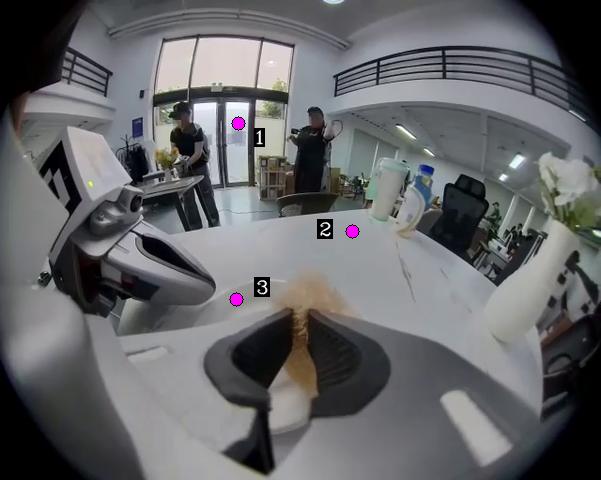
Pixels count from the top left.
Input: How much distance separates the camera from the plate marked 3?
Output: approx. 15 centimeters
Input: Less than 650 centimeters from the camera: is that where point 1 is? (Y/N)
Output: Y
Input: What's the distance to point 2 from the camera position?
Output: approx. 34 centimeters
